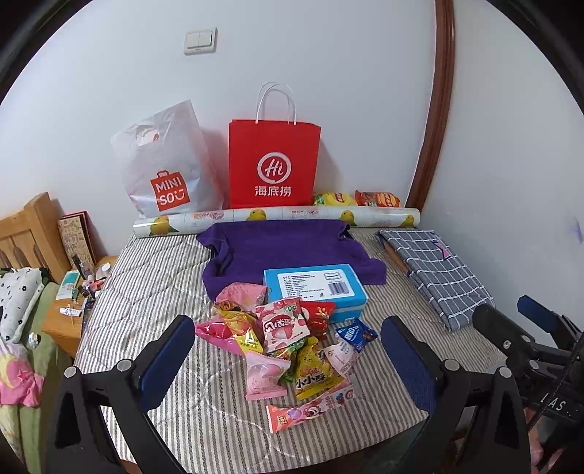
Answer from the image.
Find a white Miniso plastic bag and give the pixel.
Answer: (x=168, y=171)
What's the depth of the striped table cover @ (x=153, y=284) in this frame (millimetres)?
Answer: 389
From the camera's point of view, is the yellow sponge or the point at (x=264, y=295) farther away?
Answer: no yellow sponge visible
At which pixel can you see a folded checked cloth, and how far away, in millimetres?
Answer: (x=438, y=270), 468 millimeters
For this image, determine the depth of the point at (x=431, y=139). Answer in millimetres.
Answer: 622
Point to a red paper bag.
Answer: (x=274, y=164)
